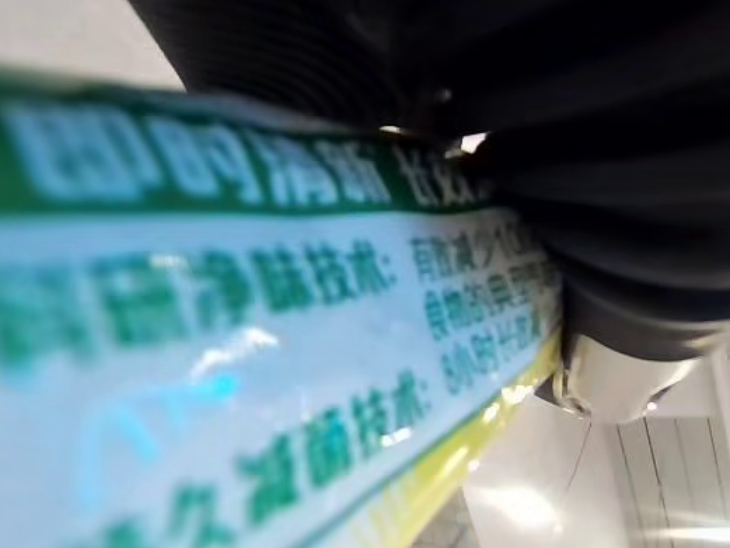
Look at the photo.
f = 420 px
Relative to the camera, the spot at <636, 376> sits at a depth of 3.4 inches.
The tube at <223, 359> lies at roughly 1.8 inches from the camera.
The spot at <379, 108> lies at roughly 2.7 inches from the camera.
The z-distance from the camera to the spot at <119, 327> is 1.6 inches.
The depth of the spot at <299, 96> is 2.8 inches.
